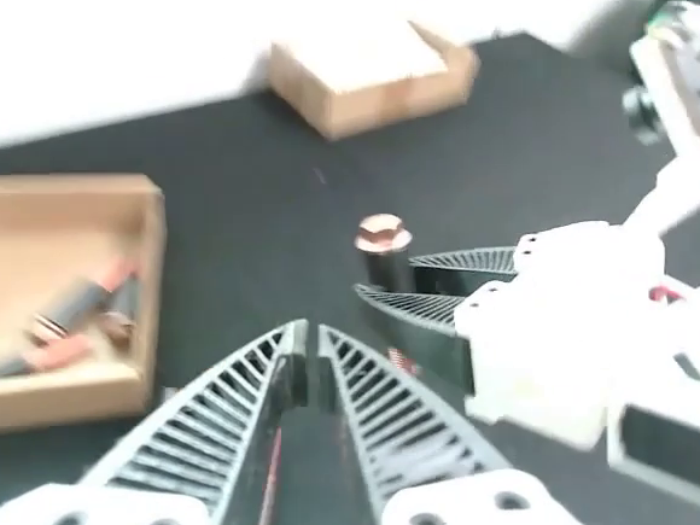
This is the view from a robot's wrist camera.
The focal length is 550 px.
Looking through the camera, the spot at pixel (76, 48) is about 0.43m away.
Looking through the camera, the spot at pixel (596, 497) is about 0.31m away.
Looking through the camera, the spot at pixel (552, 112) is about 0.60m away.
